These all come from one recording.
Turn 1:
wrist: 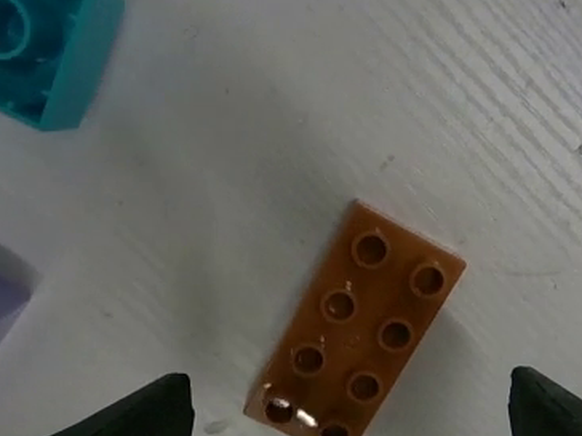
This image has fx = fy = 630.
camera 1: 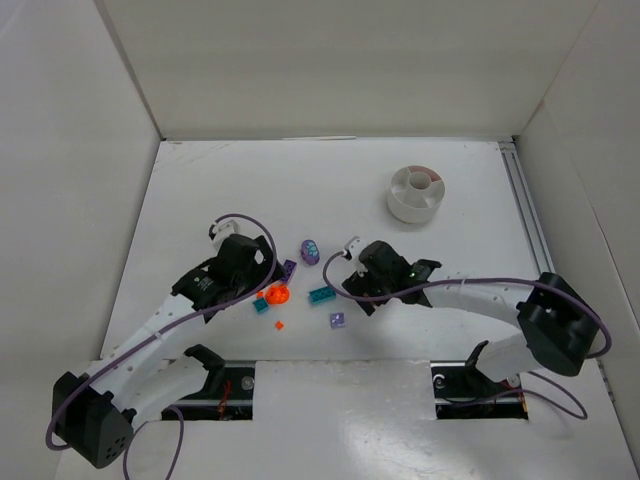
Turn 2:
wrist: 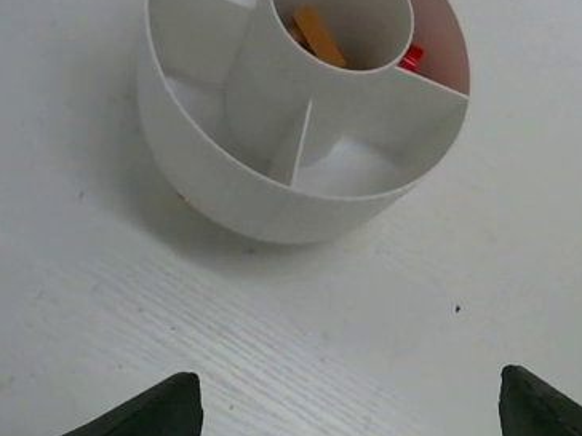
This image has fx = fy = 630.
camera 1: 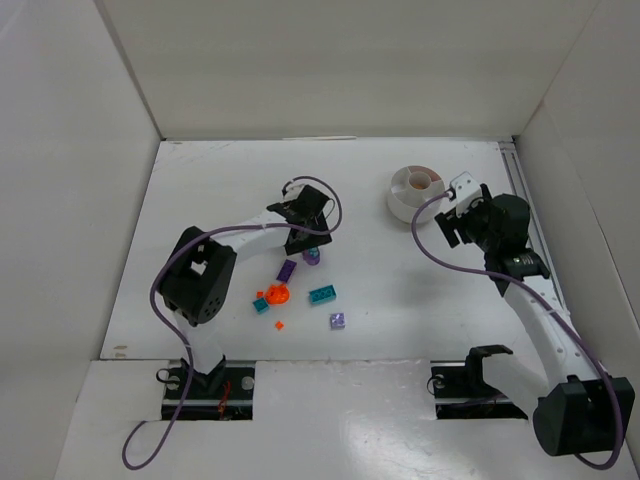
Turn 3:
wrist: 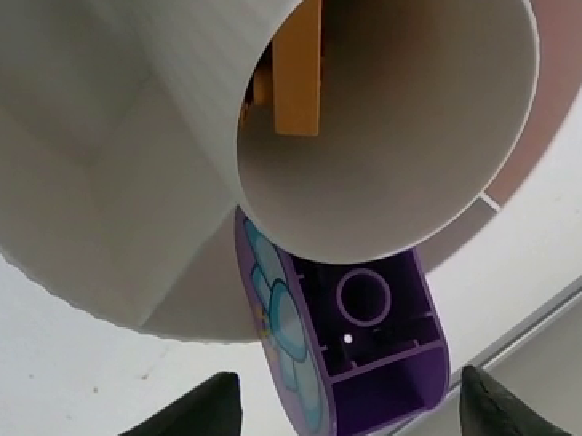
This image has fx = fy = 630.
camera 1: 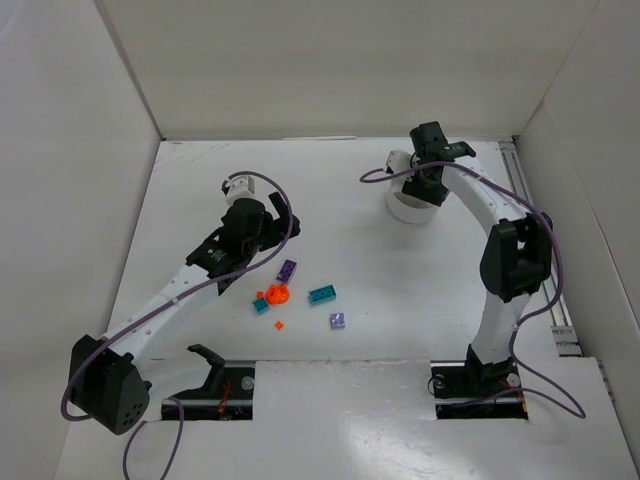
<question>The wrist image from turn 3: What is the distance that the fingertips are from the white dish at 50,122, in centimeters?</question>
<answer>12.1 centimeters.</answer>
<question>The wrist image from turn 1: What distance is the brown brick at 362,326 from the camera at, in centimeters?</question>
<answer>15.9 centimeters.</answer>
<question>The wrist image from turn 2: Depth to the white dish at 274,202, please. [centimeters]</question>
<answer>26.7 centimeters.</answer>
